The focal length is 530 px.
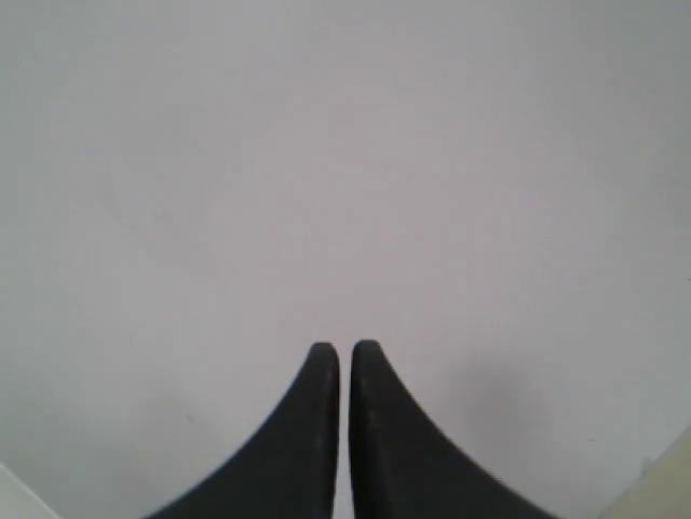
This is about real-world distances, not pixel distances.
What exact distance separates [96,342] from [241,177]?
1.337ft

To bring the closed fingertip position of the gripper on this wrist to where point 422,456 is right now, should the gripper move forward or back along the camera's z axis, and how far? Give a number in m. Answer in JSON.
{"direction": "back", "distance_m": 0.046}

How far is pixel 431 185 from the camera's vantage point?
66.2 centimetres

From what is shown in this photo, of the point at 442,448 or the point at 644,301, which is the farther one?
the point at 644,301

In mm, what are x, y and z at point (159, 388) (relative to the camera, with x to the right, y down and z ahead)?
(-305, 252, 885)

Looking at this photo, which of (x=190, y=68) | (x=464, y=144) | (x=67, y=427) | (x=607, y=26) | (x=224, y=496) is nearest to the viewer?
(x=224, y=496)

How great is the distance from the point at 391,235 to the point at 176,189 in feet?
1.06

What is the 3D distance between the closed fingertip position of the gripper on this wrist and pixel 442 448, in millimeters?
45

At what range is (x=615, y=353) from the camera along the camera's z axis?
0.64m

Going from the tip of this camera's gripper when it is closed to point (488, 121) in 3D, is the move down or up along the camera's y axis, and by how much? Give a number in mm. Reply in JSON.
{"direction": "up", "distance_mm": 165}

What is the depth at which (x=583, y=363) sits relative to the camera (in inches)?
25.64

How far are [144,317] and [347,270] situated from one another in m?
0.36

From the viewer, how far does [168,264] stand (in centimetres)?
81.9

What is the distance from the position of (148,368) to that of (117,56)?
485mm

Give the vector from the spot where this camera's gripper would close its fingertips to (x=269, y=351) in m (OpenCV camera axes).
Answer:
(-0.112, 0.142, 0.681)

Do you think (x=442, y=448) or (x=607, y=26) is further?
(x=607, y=26)

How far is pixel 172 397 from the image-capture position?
2.893ft

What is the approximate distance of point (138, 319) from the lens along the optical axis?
863mm

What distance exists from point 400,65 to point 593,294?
353mm

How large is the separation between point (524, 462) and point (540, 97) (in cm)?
46.6

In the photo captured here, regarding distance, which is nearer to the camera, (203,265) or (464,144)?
(464,144)

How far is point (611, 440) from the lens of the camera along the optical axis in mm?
661

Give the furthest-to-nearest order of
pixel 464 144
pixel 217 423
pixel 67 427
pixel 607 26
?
1. pixel 67 427
2. pixel 217 423
3. pixel 464 144
4. pixel 607 26

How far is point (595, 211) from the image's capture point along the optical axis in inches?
23.89

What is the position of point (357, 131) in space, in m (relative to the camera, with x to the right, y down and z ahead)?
(0.018, -0.133, 0.675)

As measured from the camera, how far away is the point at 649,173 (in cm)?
58.0

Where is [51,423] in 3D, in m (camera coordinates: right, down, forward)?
(-0.536, 0.343, 0.985)
